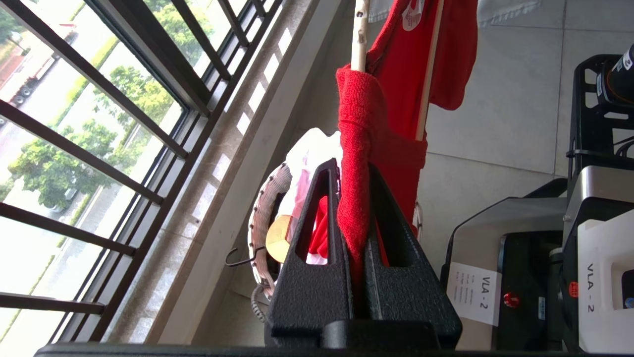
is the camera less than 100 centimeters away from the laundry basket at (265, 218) Yes.
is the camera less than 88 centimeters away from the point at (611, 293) Yes.
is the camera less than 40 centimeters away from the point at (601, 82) No.
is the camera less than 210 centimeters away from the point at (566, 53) Yes.
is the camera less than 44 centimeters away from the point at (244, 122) No.
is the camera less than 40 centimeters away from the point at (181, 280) No.
